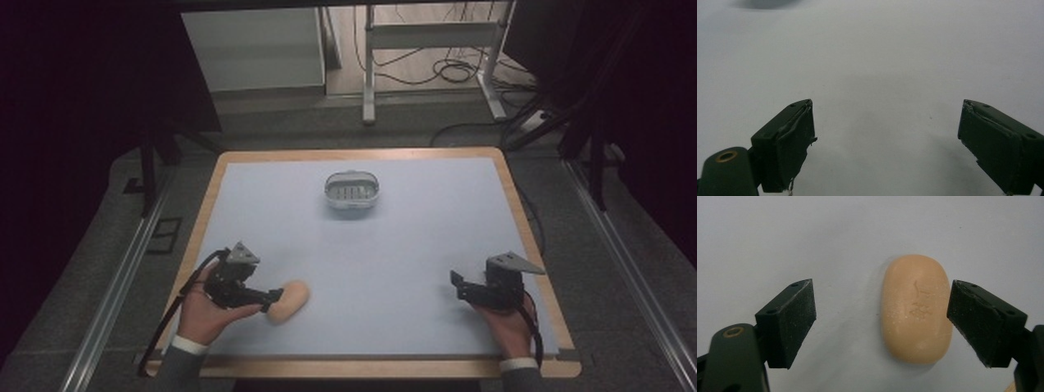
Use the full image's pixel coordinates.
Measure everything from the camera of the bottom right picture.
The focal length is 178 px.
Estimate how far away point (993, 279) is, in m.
0.175
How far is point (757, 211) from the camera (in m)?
0.190
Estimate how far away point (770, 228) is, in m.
0.184
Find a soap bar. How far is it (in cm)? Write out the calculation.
Location: (915, 307)
Edge pixels: (916, 255), (916, 363)
Size in the image = 363 - 255 = 108 px
True size ≈ 9.0 cm
Distance from the camera = focal length * true size / size in the image = 178 * 9.0 / 108 = 14.8 cm
